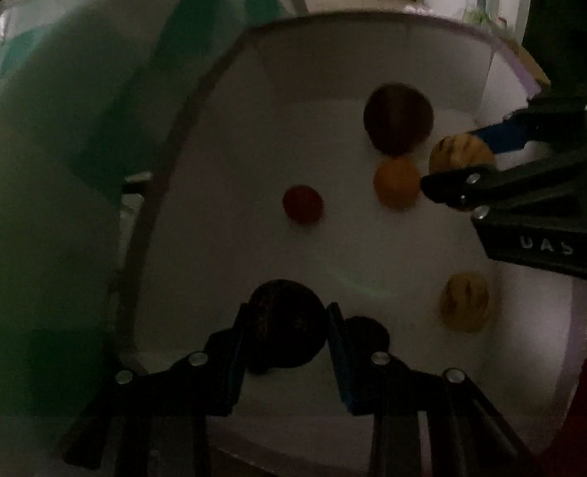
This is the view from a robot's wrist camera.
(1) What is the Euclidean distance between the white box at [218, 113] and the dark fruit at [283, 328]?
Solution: approx. 6.8 inches
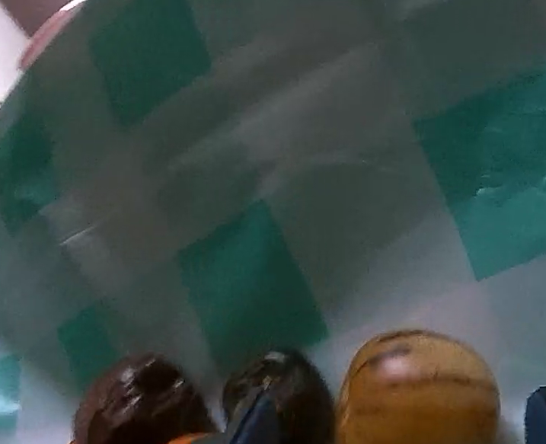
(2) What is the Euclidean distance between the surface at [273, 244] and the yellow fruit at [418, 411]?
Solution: approx. 3.5 inches
